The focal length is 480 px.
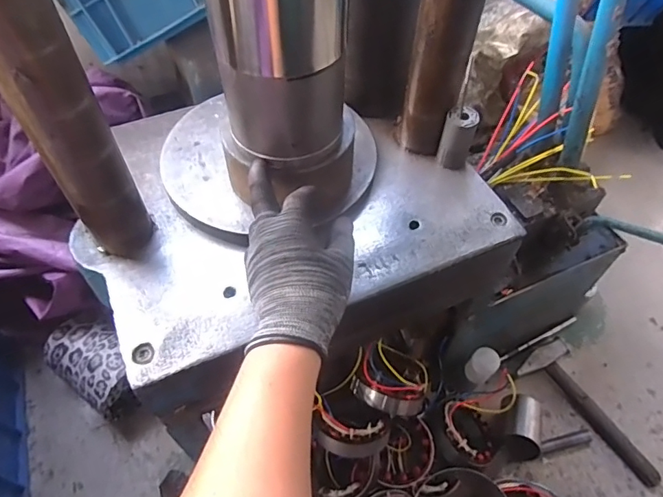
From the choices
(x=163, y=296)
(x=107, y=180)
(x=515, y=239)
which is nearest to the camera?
(x=107, y=180)

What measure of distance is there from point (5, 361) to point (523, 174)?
95.3 cm

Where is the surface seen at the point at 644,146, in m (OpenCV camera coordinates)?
(0.867, -0.282, 1.330)

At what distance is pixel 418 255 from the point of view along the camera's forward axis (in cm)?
54.3

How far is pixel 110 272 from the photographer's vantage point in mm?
524

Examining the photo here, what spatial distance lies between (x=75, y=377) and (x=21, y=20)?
0.637m

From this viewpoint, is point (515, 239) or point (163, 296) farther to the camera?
point (515, 239)

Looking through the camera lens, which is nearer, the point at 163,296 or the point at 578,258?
the point at 163,296

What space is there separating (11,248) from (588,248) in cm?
94.5

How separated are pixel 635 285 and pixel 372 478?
0.733 meters

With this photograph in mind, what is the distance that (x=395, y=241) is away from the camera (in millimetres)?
554

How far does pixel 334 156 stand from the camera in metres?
0.511

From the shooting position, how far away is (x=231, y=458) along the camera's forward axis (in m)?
0.316

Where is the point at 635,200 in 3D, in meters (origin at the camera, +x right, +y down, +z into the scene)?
(0.754, -0.118, 1.190)

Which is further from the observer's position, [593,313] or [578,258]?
[593,313]

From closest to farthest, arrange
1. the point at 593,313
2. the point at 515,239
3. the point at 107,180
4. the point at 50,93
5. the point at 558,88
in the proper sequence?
the point at 50,93 → the point at 107,180 → the point at 515,239 → the point at 558,88 → the point at 593,313

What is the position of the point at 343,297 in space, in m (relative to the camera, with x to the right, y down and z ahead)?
(0.010, 0.042, 0.413)

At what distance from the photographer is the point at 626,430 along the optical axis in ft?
2.828

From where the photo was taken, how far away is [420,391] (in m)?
0.759

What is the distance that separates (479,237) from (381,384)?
0.301m

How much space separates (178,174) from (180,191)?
0.029 m

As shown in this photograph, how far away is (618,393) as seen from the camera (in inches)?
35.66

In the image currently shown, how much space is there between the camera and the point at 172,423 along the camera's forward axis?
0.546 metres
